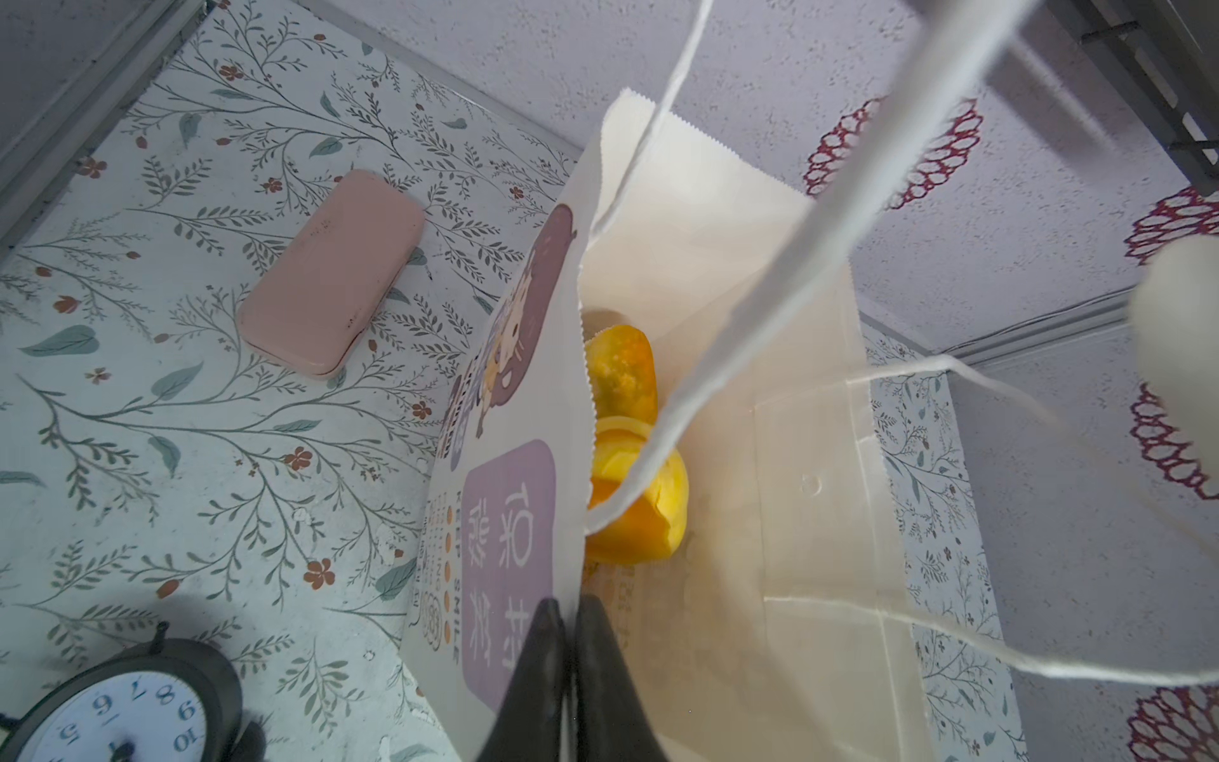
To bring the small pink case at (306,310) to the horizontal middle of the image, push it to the right.
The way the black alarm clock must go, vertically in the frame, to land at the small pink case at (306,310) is up.
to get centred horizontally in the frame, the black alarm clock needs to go right.
